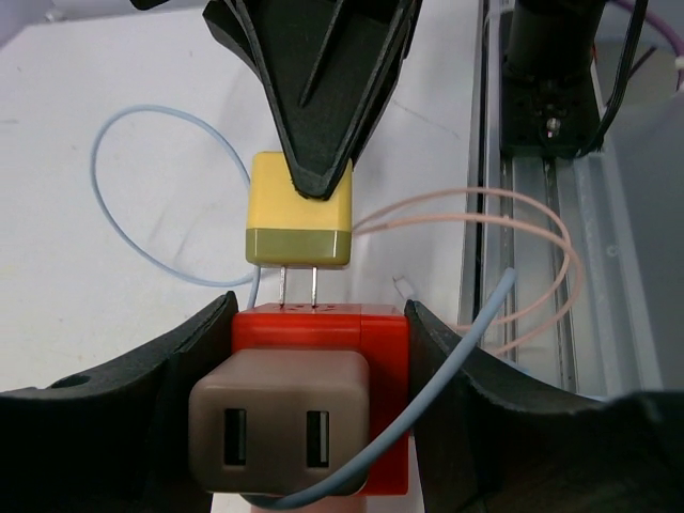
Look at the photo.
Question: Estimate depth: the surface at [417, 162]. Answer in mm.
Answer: 333 millimetres, roughly.

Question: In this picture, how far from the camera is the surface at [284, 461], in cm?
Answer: The depth is 8.9 centimetres.

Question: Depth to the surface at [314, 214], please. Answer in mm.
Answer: Roughly 160 millimetres from the viewpoint.

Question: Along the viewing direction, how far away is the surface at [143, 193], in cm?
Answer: The surface at [143, 193] sits about 37.3 centimetres away.

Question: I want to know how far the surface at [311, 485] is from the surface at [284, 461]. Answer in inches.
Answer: About 0.3 inches.

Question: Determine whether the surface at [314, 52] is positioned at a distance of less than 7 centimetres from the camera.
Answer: Nope

